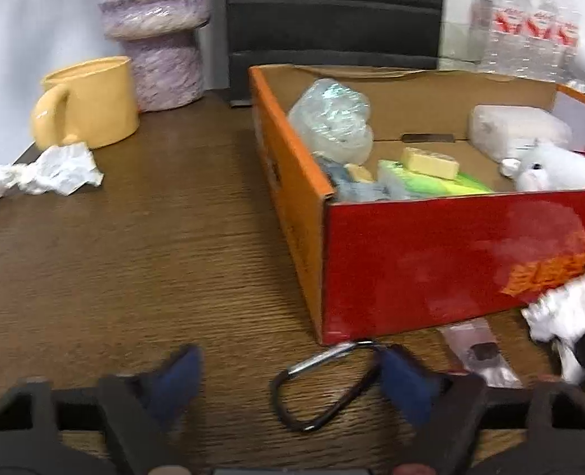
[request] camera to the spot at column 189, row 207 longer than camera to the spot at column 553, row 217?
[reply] yes
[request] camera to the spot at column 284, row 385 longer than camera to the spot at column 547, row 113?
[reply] no
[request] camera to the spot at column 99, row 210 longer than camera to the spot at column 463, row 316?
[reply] yes
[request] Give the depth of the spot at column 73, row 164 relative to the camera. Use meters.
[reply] 0.30 m
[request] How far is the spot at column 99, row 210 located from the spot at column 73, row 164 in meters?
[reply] 0.07 m
